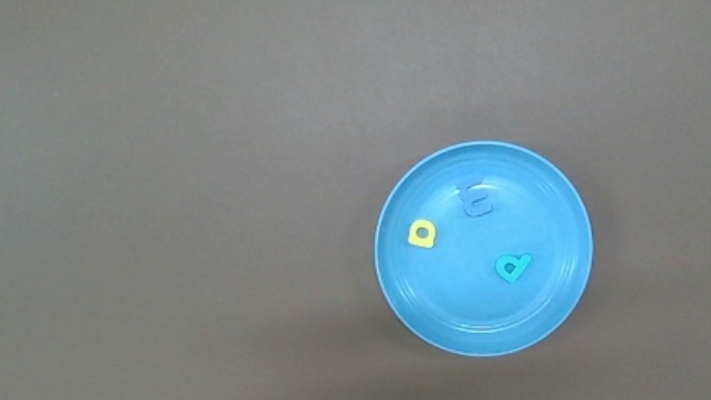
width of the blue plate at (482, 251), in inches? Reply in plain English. The blue plate at (482, 251) has a width of 7.7 inches.
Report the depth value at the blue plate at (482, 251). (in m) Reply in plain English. From where the picture was taken, the blue plate at (482, 251) is about 0.570 metres away.
